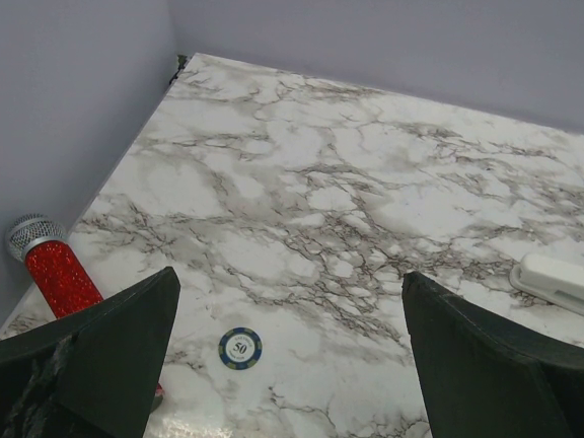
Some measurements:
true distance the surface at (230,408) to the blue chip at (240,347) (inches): 2.1
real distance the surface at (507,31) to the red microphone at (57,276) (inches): 24.6
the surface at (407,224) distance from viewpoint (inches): 18.6
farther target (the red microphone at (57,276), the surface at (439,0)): surface at (439,0)
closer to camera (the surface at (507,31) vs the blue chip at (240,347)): blue chip at (240,347)
